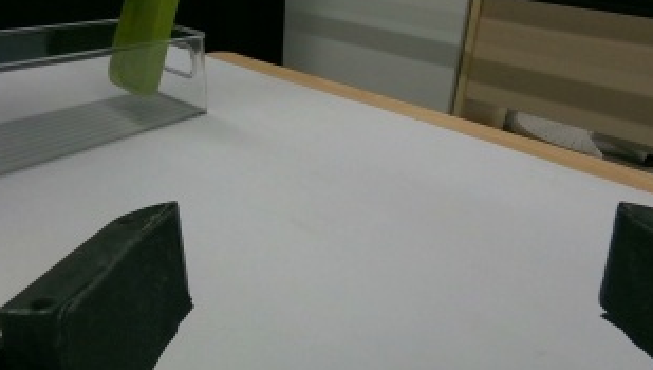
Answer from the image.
[INFO] the surface at (457, 119) z distance from camera: 523 millimeters.
[INFO] depth of the surface at (539, 81): 1361 millimeters.
[INFO] the surface at (159, 130) z-depth: 409 millimeters.
[INFO] lens-to-surface at (341, 127) distance: 432 millimeters.
